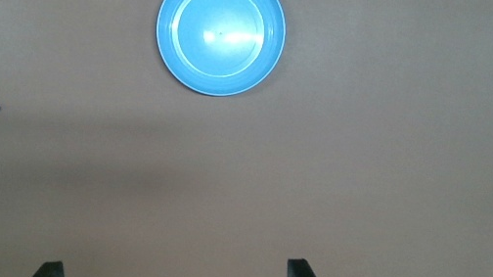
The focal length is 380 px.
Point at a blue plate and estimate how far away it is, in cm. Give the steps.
Position in the image: (220, 26)
Opposite edges: (156, 30), (285, 30)
Size in the image = 285 − 156 = 129 px
Real size ≈ 19.6 cm
Distance from the camera = focal length × real size ÷ size in the image = 380 × 19.6 ÷ 129 = 57.7 cm
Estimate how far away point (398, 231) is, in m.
0.64
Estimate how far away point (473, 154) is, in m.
0.62
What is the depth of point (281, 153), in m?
0.63
